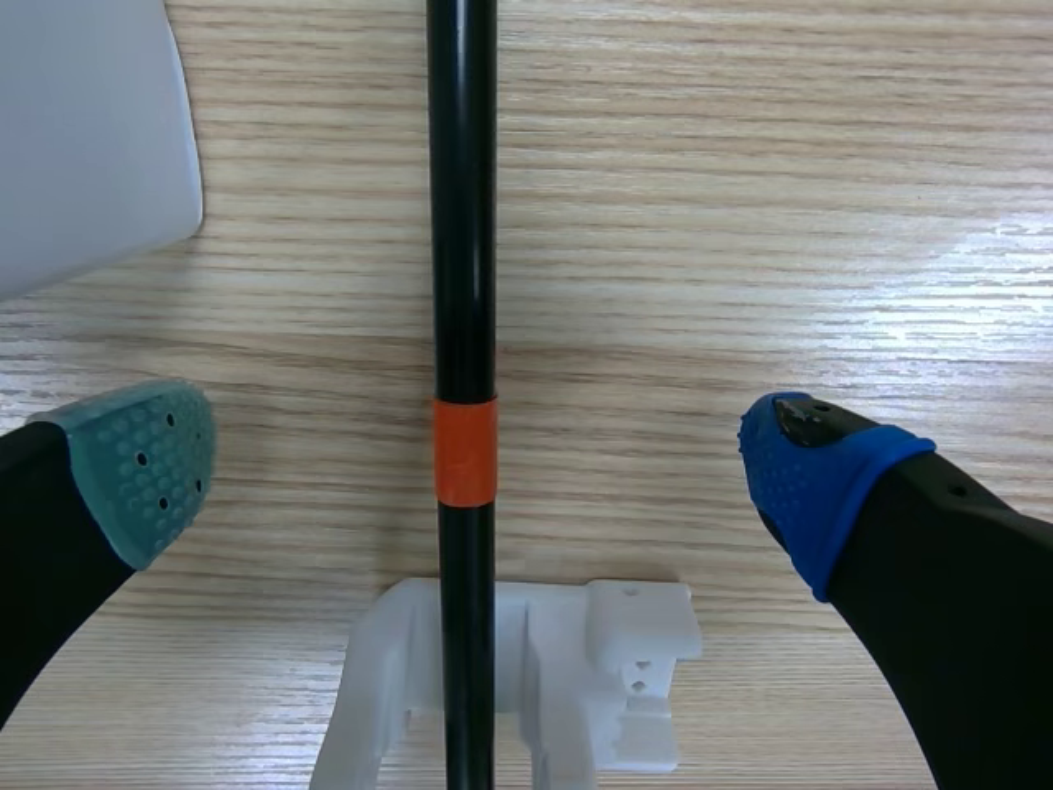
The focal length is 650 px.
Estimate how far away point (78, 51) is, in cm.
9.2
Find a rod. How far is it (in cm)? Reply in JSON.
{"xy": [461, 247], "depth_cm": 10.3}
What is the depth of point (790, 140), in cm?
12.9
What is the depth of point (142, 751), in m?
0.190
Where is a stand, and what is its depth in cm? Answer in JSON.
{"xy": [609, 673], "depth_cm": 15.0}
